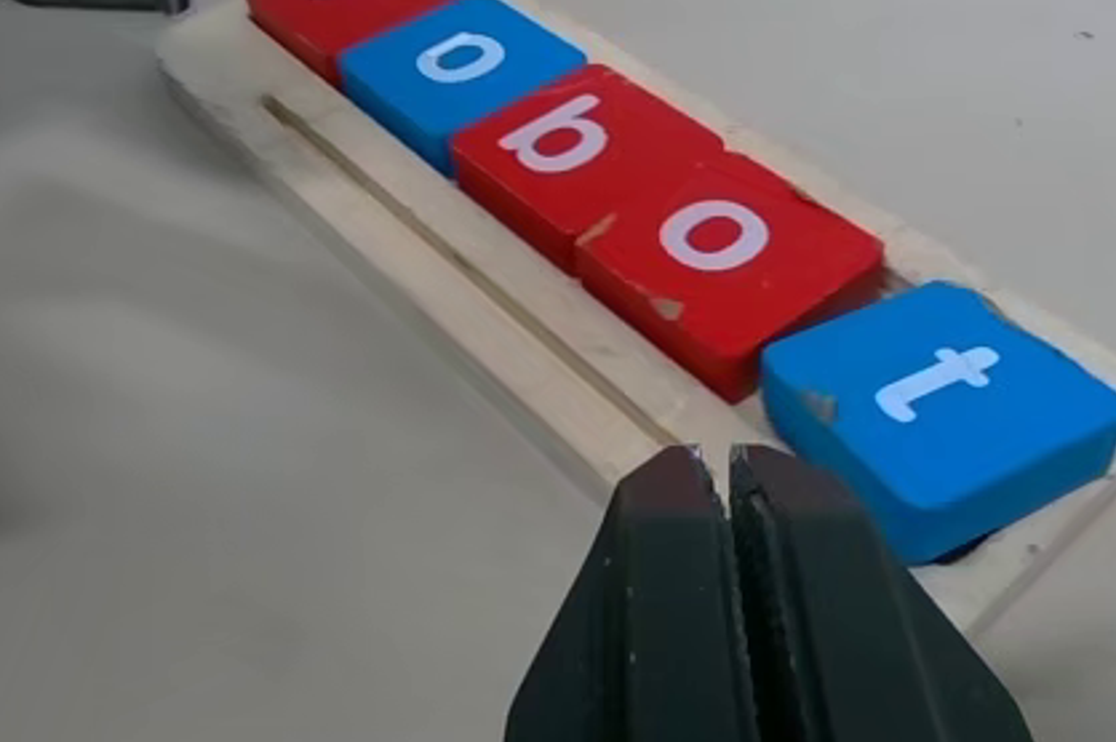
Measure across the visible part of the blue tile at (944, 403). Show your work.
Real span ≈ 3.1 cm
Edges: (895, 298), (1001, 523)
Apparent span = √((1001 - 895)² + (523 - 298)²) = 249 px
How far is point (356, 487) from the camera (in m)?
0.13
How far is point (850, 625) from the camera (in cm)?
6.8
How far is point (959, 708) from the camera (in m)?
0.07
